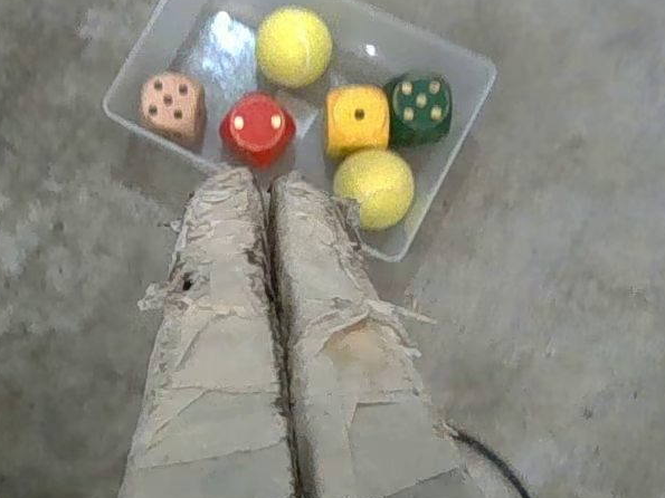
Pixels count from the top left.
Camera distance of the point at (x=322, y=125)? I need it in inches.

~25.0 inches

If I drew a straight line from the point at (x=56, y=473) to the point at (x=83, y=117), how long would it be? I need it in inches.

~12.3 inches

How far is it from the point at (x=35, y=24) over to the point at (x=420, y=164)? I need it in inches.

~14.6 inches

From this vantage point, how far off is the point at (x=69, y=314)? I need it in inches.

~23.5 inches

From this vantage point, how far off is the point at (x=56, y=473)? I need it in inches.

~22.8 inches

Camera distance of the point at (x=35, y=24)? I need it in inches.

~24.6 inches

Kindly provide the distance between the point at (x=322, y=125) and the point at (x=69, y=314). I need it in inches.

~10.8 inches

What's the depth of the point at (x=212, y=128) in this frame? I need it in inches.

~24.9 inches

